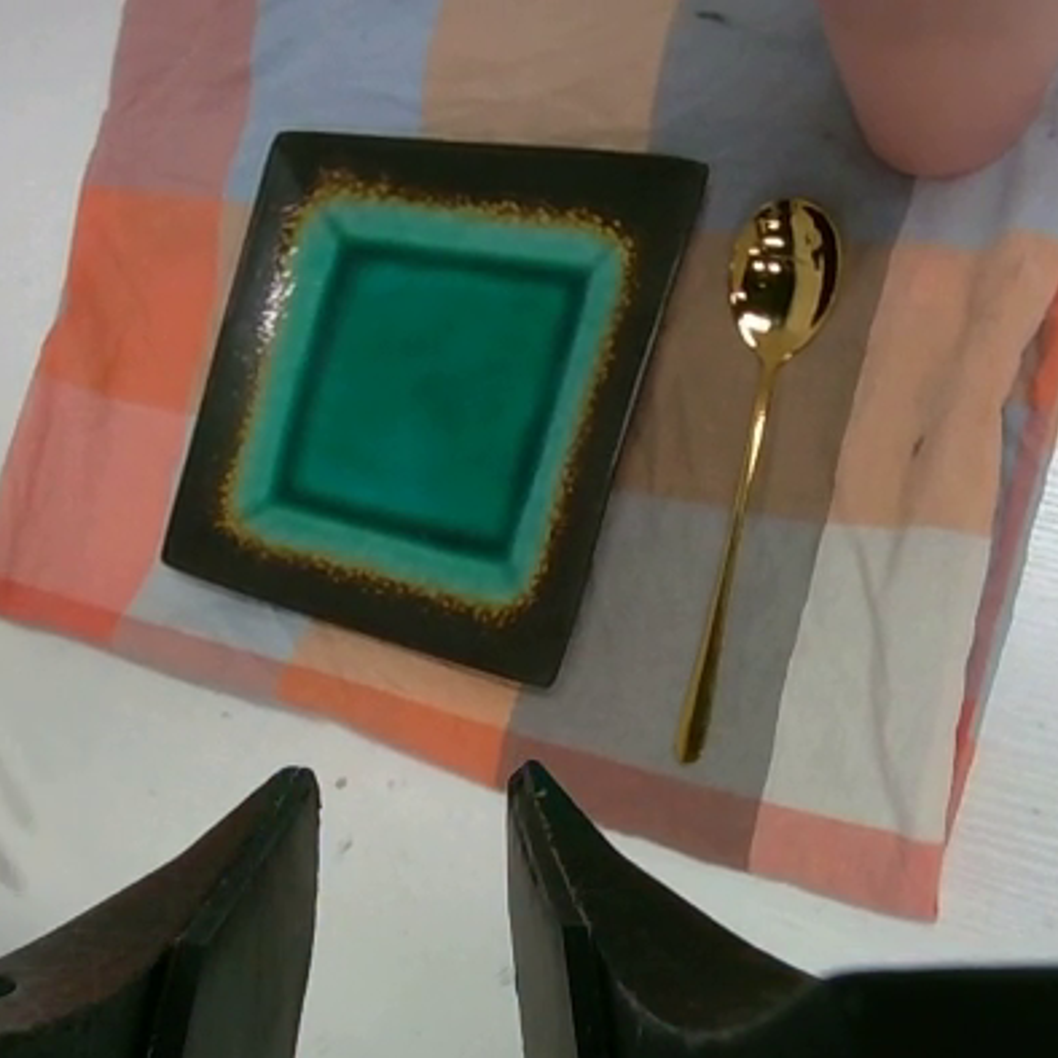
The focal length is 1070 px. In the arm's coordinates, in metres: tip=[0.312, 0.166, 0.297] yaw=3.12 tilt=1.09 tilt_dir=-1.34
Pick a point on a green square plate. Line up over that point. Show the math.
Green square plate: pixel (430, 401)
Spot straight below the gripper: (755, 800)
Offset right in the picture ~ -0.123 m
Offset up in the picture ~ 0.169 m
Picture right, in the arm's axes = (cos(yaw), sin(yaw)) = (cos(3.12), sin(3.12)) = (-1.000, 0.022)
Picture up, in the arm's axes = (-sin(yaw), cos(yaw)) = (-0.022, -1.000)
Move = offset right * picture right + offset up * picture up = -0.123 * (-1.000, 0.022) + 0.169 * (-0.022, -1.000) = (0.119, -0.172) m
Goal = tip + move = (0.312, 0.166) + (0.119, -0.172) = (0.431, -0.006) m
Distance to move = sqrt(0.119**2 + (-0.172)**2) = 0.209 m
Lined up before the move (within 0.02 m)? 0.209 >= 0.02, so no
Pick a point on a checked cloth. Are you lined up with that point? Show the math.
Checked cloth: pixel (874, 610)
Spot straight below the gripper: (755, 800)
Offset right in the picture ~ 0.045 m
Offset up in the picture ~ 0.064 m
Picture right, in the arm's axes = (cos(yaw), sin(yaw)) = (cos(3.12), sin(3.12)) = (-1.000, 0.022)
Picture up, in the arm's axes = (-sin(yaw), cos(yaw)) = (-0.022, -1.000)
Move = offset right * picture right + offset up * picture up = 0.045 * (-1.000, 0.022) + 0.064 * (-0.022, -1.000) = (-0.046, -0.063) m
Goal = tip + move = (0.312, 0.166) + (-0.046, -0.063) = (0.266, 0.103) m
Distance to move = sqrt((-0.046)**2 + (-0.063)**2) = 0.078 m
Lined up (within 0.02 m)? 0.078 >= 0.02, so no
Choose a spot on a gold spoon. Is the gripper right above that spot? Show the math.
Gold spoon: pixel (745, 503)
Spot straight below the gripper: (755, 800)
Offset right in the picture ~ 0.003 m
Offset up in the picture ~ 0.109 m
Picture right, in the arm's axes = (cos(yaw), sin(yaw)) = (cos(3.12), sin(3.12)) = (-1.000, 0.022)
Picture up, in the arm's axes = (-sin(yaw), cos(yaw)) = (-0.022, -1.000)
Move = offset right * picture right + offset up * picture up = 0.003 * (-1.000, 0.022) + 0.109 * (-0.022, -1.000) = (-0.005, -0.109) m
Goal = tip + move = (0.312, 0.166) + (-0.005, -0.109) = (0.307, 0.057) m
Distance to move = sqrt((-0.005)**2 + (-0.109)**2) = 0.109 m
Lined up (within 0.02 m)? 0.109 >= 0.02, so no
